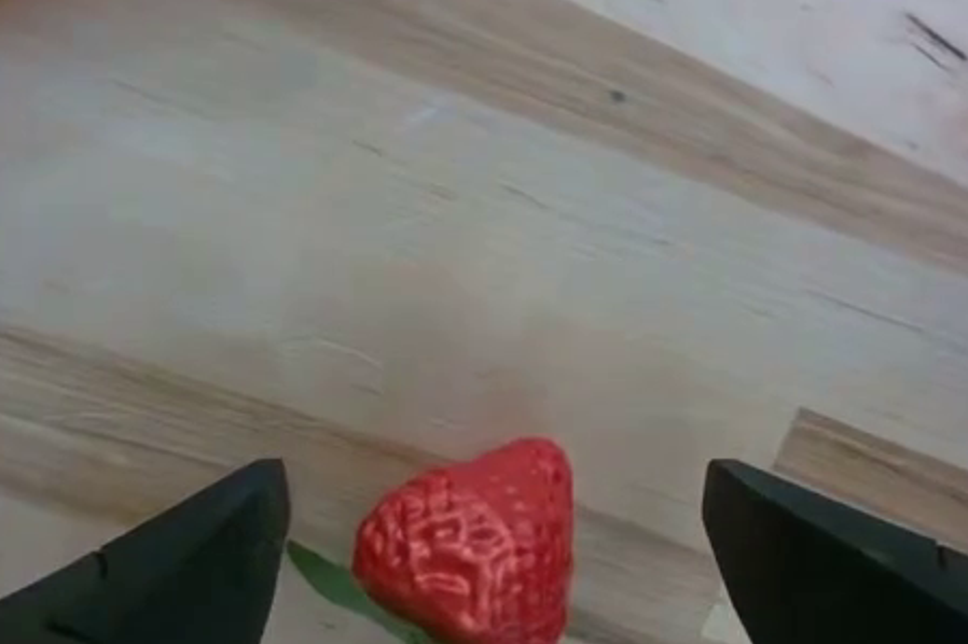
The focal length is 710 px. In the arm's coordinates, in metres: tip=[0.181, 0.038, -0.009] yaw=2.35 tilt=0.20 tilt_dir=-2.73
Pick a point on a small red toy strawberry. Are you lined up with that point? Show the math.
Small red toy strawberry: at (471, 550)
Where the gripper would land: (517, 490)
Offset right in the picture ≈ -0.010 m
Offset up in the picture ≈ 0.000 m
Picture right, in the arm's axes = (cos(yaw), sin(yaw)) = (cos(2.35), sin(2.35)) = (-0.703, 0.711)
Picture up, in the arm's axes = (-sin(yaw), cos(yaw)) = (-0.711, -0.703)
Move = offset right · picture right + offset up · picture up = -0.010 · (-0.703, 0.711) + 0.000 · (-0.711, -0.703) = (0.007, -0.007) m
Goal = tip + move = (0.181, 0.038) + (0.007, -0.007) = (0.188, 0.031) m
Length of the move = √(0.007² + (-0.007)²) = 0.010 m
Lined up (within 0.02 m)? 0.010 < 0.02, so yes
